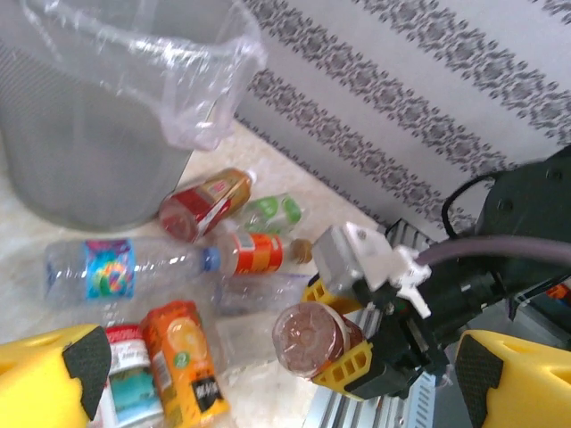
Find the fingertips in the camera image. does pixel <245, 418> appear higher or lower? Lower.
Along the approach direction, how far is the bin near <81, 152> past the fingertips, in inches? 10.7 inches.
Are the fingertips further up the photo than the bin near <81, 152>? No.
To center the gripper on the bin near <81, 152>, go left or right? Left.
